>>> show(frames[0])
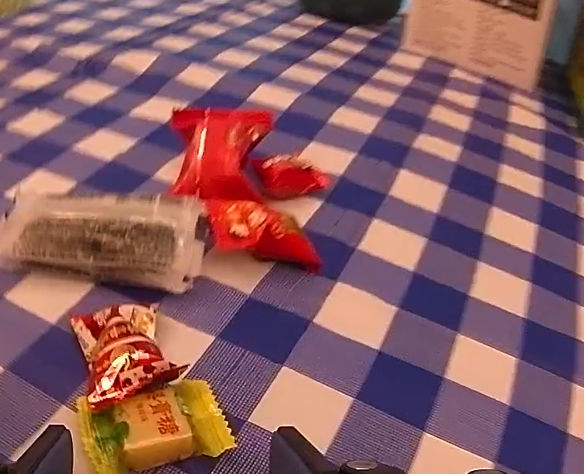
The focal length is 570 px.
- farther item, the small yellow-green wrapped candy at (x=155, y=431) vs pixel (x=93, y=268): Pixel (x=93, y=268).
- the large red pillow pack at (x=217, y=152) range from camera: 26.4cm.
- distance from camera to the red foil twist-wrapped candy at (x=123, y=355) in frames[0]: 17.9cm.
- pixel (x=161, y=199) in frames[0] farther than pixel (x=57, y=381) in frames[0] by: 5.7cm.
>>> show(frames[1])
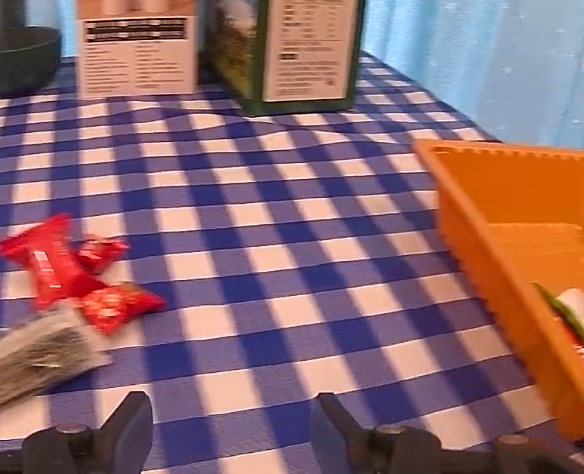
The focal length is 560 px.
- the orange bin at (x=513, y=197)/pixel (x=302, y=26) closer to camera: The orange bin at (x=513, y=197).
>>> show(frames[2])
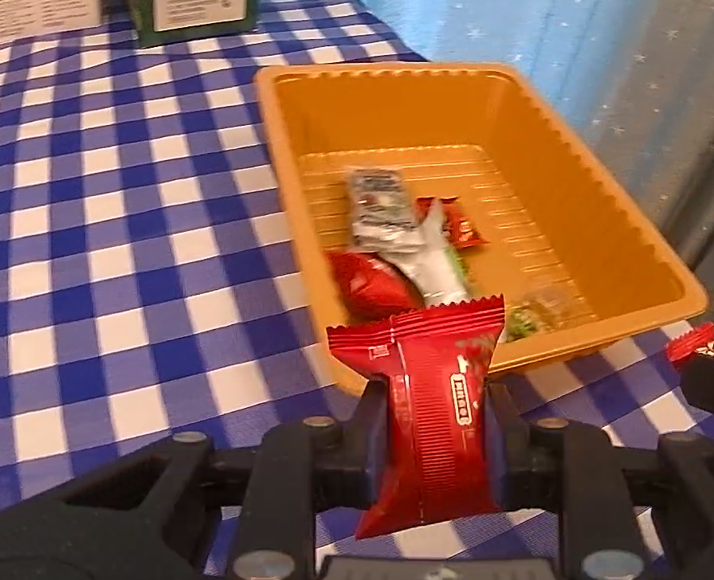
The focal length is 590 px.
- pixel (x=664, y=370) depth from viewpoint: 33.9cm.
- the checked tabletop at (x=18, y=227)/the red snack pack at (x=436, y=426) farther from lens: The checked tabletop.
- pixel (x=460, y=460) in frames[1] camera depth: 9.1cm.
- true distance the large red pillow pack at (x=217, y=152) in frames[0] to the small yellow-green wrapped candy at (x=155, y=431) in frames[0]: 14.1cm.
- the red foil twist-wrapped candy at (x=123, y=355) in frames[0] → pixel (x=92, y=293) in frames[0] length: 5.0cm.
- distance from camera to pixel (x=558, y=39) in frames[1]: 87.8cm.
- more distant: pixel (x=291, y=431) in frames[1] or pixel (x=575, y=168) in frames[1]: Pixel (x=575, y=168) in frames[1].
